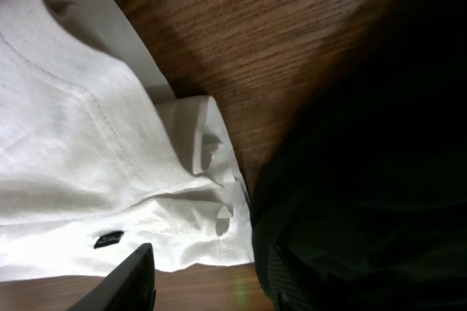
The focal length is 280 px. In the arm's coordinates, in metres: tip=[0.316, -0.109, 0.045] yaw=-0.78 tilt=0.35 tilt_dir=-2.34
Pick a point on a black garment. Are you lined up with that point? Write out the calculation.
Black garment: pixel (374, 202)
Where the gripper would land: (217, 166)
Error right in the picture ≈ 0.062 m
Error up in the picture ≈ 0.000 m
Picture right, in the arm's axes = (cos(yaw), sin(yaw)) = (cos(-0.78), sin(-0.78)) = (0.711, -0.703)
Picture up, in the arm's axes = (-sin(yaw), cos(yaw)) = (0.703, 0.711)
Move = error right * picture right + error up * picture up = 0.062 * (0.711, -0.703) + 0.000 * (0.703, 0.711) = (0.044, -0.044) m
Target = tip + move = (0.316, -0.109) + (0.044, -0.044) = (0.360, -0.153) m
Length of the move = sqrt(0.044^2 + (-0.044)^2) = 0.062 m
Lined up (within 0.02 m)? 0.062 >= 0.02, so no
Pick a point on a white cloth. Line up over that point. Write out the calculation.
White cloth: pixel (77, 163)
Where the gripper would land: (217, 166)
Error right in the picture ≈ -0.061 m
Error up in the picture ≈ 0.003 m
Picture right, in the arm's axes = (cos(yaw), sin(yaw)) = (cos(-0.78), sin(-0.78)) = (0.711, -0.703)
Picture up, in the arm's axes = (-sin(yaw), cos(yaw)) = (0.703, 0.711)
Move = error right * picture right + error up * picture up = -0.061 * (0.711, -0.703) + 0.003 * (0.703, 0.711) = (-0.041, 0.045) m
Target = tip + move = (0.316, -0.109) + (-0.041, 0.045) = (0.275, -0.064) m
Length of the move = sqrt((-0.041)^2 + 0.045^2) = 0.061 m
Lined up already (within 0.02 m)? 0.061 >= 0.02, so no
